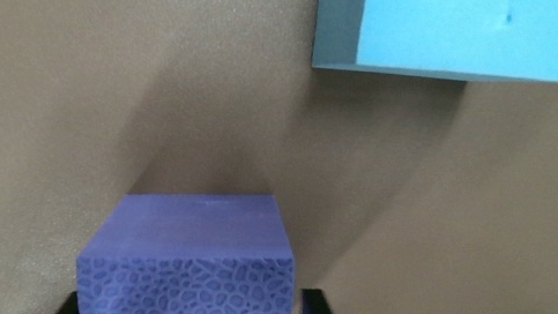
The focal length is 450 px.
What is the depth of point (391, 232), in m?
0.181
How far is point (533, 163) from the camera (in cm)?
17.5
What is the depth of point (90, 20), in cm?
16.7
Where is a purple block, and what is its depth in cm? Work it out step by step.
Pixel: (186, 274)
Edge pixels: (80, 306), (291, 306)
Apparent span = 291 - 80 = 211 px
Actual span ≈ 5.7 cm
Distance from the camera = focal length * actual span / apparent span = 450 * 5.7 / 211 = 12.2 cm
